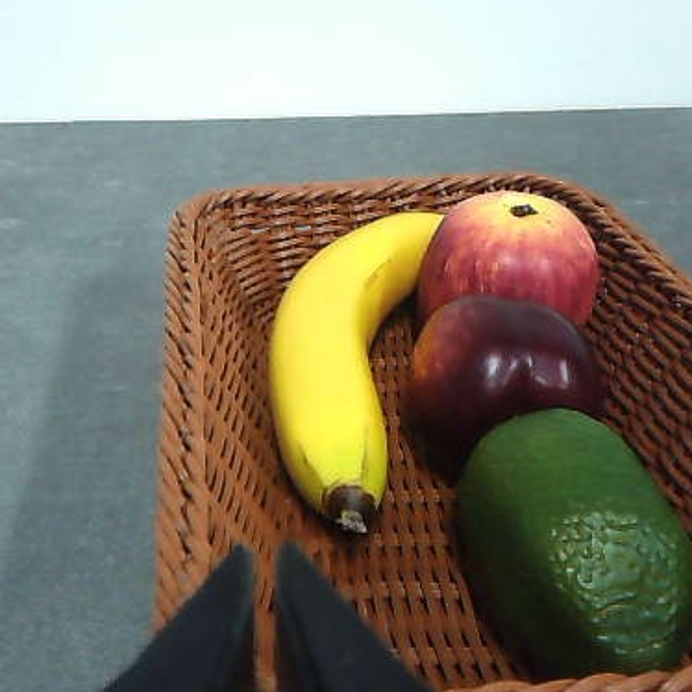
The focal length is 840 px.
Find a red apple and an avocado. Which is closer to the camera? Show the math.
Red apple: at (513, 245), depth ≈ 31.5 cm
Avocado: at (581, 561), depth ≈ 21.3 cm
Depths: 21.3 < 31.5
Answer: avocado
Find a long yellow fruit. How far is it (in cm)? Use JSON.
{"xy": [328, 413], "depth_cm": 27.3}
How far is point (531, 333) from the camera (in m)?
0.27
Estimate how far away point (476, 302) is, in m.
0.29
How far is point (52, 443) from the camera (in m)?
0.33
